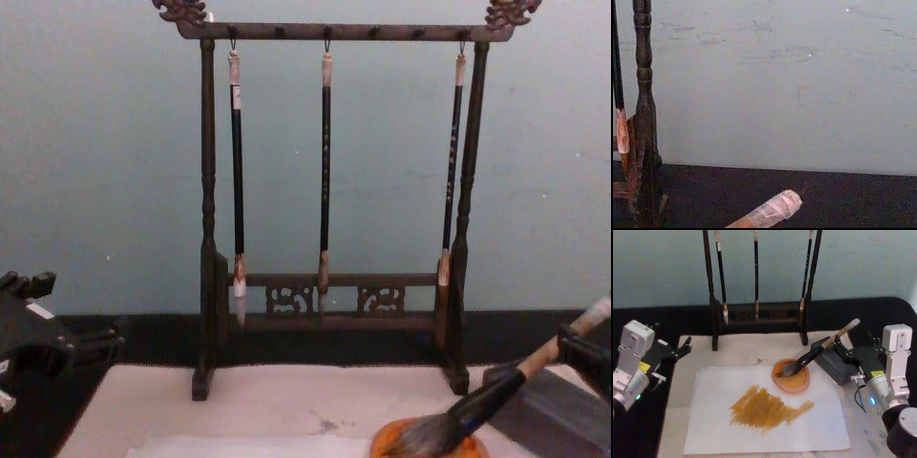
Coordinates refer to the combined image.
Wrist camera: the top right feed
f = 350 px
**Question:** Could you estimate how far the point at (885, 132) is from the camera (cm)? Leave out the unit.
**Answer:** 46.6

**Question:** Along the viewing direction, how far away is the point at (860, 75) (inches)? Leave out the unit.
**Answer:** 17.3

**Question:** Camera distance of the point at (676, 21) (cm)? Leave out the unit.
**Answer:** 41.1

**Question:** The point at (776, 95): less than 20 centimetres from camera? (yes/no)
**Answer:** no

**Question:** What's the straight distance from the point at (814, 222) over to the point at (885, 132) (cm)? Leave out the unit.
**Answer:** 16.7

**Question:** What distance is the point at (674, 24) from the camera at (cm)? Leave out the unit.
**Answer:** 41.2

